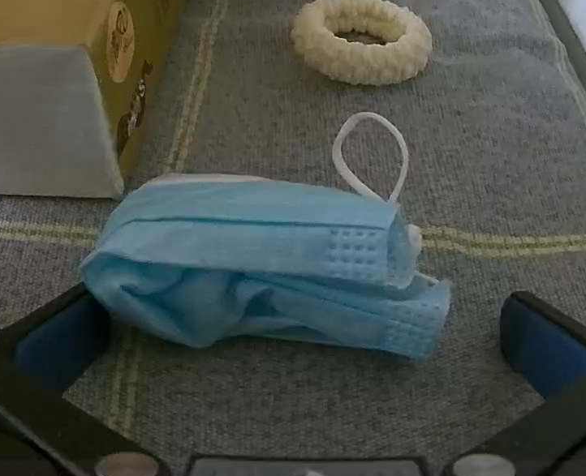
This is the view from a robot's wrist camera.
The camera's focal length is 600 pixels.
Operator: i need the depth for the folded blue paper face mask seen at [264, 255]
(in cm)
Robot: about 12.1 centimeters
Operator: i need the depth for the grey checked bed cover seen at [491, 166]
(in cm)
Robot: about 18.3 centimeters
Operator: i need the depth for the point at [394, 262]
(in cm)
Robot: about 11.8 centimeters
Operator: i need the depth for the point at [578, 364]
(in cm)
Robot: about 9.5 centimeters
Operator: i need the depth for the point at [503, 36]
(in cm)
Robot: about 22.2 centimeters
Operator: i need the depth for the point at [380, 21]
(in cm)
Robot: about 20.4 centimeters
